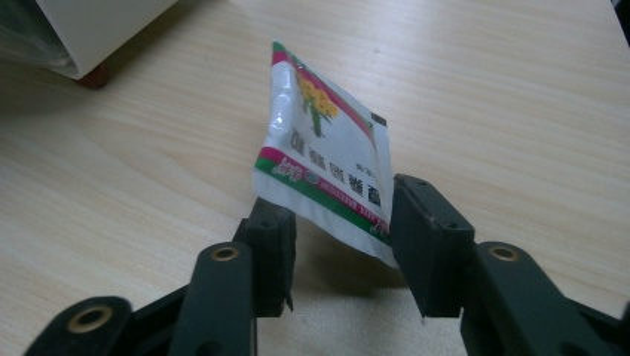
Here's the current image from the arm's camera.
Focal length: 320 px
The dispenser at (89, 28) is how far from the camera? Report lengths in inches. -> approximately 5.4 inches
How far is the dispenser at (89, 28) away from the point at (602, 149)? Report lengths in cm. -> approximately 24.7 centimetres
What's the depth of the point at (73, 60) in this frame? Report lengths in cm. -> approximately 13.6 centimetres
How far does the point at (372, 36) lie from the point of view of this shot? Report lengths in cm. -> approximately 20.5 centimetres
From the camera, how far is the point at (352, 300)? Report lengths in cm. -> approximately 11.2 centimetres
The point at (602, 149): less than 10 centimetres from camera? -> no
